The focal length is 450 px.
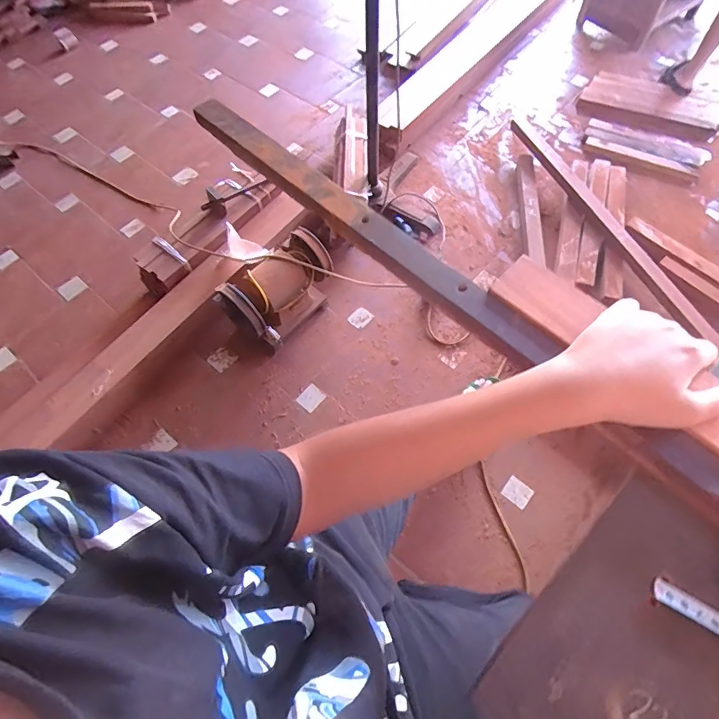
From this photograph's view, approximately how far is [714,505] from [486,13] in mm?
2778

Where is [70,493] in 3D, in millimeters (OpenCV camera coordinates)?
(-148, 69, 228)

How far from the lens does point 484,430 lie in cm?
33.4

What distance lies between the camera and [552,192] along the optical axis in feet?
5.364

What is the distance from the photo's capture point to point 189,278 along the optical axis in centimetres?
138.2

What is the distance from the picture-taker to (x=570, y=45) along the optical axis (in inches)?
88.48

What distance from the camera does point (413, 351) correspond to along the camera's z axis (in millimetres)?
1387

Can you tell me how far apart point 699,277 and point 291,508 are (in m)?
1.676

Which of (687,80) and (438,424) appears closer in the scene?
(438,424)

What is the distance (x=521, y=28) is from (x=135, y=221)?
215.0cm

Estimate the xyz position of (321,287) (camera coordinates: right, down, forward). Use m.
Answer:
(-0.122, -0.230, 1.420)

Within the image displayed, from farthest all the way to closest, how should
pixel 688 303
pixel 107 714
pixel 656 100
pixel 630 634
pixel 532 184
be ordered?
pixel 656 100 → pixel 532 184 → pixel 688 303 → pixel 630 634 → pixel 107 714

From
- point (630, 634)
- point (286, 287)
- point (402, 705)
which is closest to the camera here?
point (630, 634)

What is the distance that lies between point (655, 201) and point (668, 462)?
1645 mm

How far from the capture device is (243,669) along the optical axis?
30.2 cm

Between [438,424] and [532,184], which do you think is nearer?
[438,424]

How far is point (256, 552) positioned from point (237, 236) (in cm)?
116.4

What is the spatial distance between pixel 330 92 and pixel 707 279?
6.046 feet

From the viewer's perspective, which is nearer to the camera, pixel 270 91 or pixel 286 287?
pixel 286 287

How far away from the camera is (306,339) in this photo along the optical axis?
1.394m

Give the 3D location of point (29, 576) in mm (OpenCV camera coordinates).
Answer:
(-151, 99, 203)

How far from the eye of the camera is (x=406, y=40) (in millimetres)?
2096

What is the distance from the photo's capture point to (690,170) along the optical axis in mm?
1735
